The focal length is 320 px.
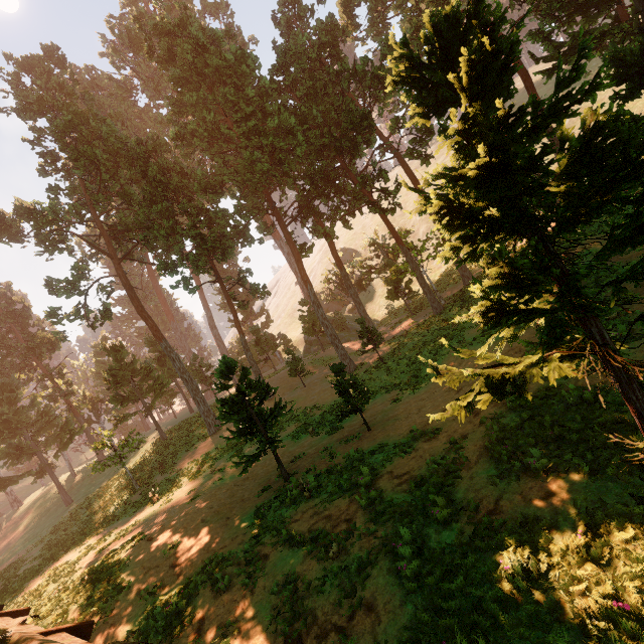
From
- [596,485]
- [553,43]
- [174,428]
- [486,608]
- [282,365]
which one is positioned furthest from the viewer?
[282,365]

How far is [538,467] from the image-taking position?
24.1ft

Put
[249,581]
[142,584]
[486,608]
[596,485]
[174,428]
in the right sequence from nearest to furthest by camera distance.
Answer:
1. [486,608]
2. [596,485]
3. [249,581]
4. [142,584]
5. [174,428]

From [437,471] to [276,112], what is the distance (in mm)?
25208

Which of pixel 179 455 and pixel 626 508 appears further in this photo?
pixel 179 455

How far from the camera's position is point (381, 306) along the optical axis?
140 ft

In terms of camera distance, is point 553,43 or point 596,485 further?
point 553,43

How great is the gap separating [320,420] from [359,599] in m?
13.7

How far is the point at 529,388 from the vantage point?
35.0ft

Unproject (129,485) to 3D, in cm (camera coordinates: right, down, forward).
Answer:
(-1610, 1366, 2691)

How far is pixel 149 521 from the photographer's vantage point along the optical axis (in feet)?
57.0

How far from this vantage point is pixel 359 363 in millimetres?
26547

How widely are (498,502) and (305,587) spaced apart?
16.7 ft

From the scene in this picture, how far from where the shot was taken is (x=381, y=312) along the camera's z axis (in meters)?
41.5

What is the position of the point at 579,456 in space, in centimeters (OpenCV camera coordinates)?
(562, 293, 704)

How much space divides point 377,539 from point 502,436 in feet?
14.7

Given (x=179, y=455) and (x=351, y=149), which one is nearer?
(x=351, y=149)

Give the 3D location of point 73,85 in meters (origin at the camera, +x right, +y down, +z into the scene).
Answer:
(-21.94, -20.96, 28.48)

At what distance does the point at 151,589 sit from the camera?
11.2m

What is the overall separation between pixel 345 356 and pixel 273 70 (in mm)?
23412

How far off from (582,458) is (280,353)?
4453cm

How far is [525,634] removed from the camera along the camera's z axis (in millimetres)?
4969

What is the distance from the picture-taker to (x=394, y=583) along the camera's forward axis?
688cm
